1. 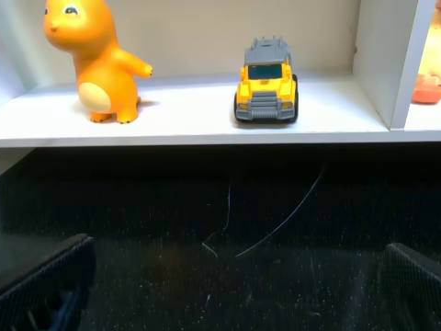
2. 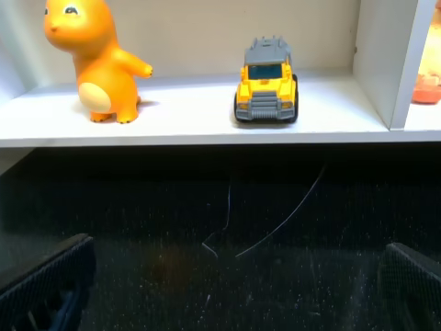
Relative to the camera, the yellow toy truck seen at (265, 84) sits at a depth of 11.3 inches.
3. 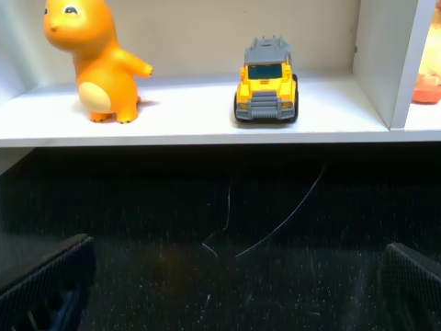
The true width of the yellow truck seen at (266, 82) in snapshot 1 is 2.1 inches.
